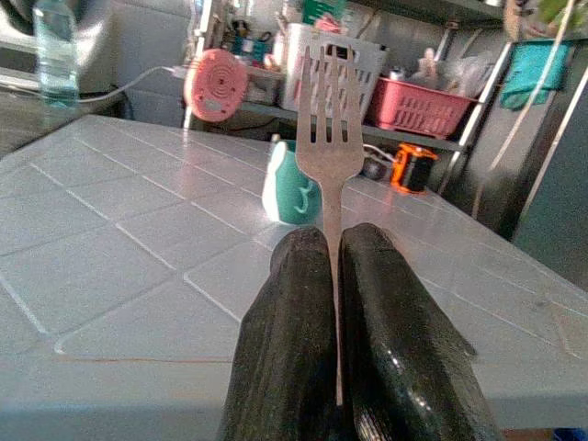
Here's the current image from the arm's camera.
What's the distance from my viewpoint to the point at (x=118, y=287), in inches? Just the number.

11.3

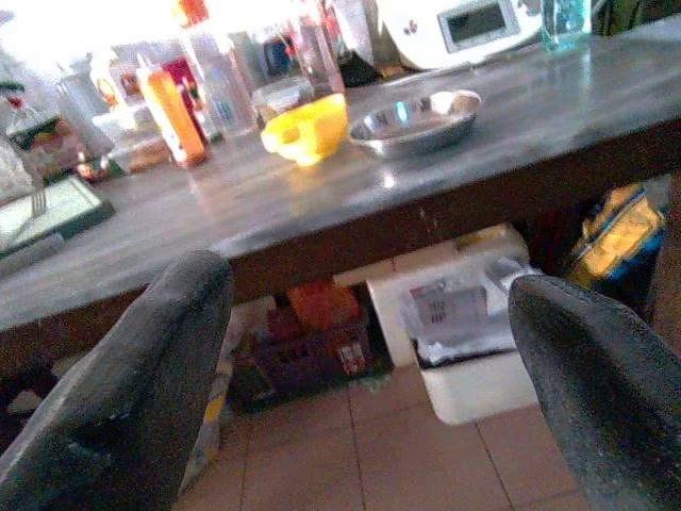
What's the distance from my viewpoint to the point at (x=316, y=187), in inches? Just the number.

19.0

